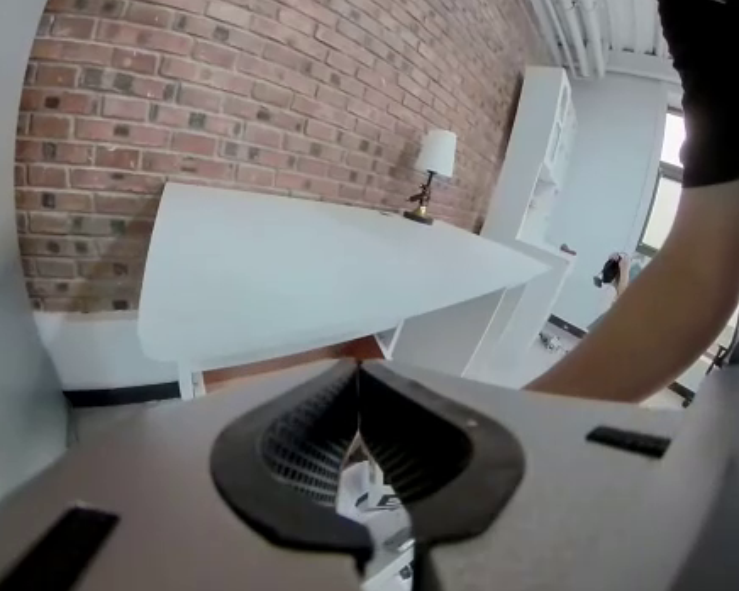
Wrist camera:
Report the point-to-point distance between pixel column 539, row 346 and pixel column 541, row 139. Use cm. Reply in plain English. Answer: I get 176.6 centimeters.
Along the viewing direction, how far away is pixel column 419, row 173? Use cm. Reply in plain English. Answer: Roughly 106.3 centimeters.
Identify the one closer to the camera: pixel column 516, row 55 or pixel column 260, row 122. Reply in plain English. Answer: Pixel column 260, row 122 is closest.
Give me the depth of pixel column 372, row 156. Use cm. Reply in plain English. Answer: It's about 85.6 centimeters away.
